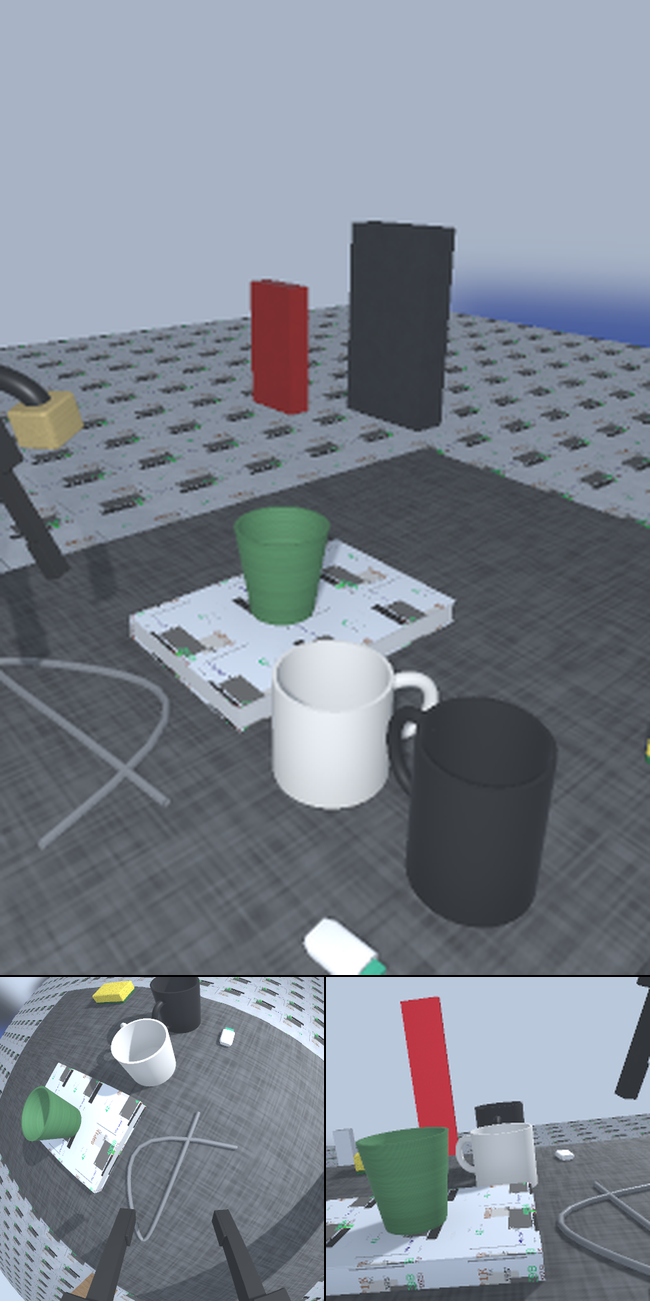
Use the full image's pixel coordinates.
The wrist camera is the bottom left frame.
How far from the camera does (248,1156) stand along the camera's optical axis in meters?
0.220

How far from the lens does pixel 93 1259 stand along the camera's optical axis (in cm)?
25.6

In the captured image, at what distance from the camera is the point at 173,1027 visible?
0.244 metres

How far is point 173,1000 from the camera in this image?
0.177 meters

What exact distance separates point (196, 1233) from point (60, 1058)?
1.576ft

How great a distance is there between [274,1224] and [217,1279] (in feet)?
0.470

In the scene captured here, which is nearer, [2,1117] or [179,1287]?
[179,1287]

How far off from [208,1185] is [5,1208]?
7.896ft

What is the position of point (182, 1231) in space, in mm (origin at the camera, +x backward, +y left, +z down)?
(-229, -33, 149)

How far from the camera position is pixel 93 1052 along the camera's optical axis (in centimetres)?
29.3

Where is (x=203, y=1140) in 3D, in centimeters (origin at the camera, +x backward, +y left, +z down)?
(-23.0, -6.0, 0.1)

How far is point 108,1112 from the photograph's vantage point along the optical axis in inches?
9.68

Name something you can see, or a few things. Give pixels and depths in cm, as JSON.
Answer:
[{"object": "book", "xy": [96, 1127], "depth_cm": 24.8}, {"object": "sponge", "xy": [114, 992], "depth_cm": 26.4}, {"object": "plug", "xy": [227, 1037], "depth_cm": 23.0}, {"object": "cup", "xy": [57, 1119], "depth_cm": 19.2}, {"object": "mug", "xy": [142, 1046], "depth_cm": 25.5}]

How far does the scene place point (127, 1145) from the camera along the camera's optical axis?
0.259 metres

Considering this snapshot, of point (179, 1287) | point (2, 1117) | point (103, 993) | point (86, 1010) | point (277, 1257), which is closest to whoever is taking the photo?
point (277, 1257)

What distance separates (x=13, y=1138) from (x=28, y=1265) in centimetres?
224.7

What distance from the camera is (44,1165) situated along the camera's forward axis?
298 millimetres

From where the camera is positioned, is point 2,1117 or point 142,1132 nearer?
point 142,1132
